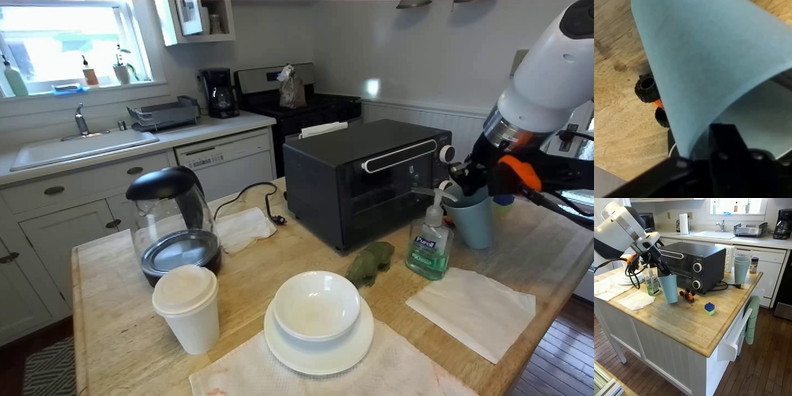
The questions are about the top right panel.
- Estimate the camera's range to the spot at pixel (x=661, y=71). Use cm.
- 15.8cm
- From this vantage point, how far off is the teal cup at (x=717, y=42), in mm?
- 131mm
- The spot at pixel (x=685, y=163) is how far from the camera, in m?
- 0.119m
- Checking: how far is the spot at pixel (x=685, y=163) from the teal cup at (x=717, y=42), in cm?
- 5.4cm
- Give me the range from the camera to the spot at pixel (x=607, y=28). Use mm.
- 258mm
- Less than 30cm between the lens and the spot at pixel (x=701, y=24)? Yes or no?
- yes
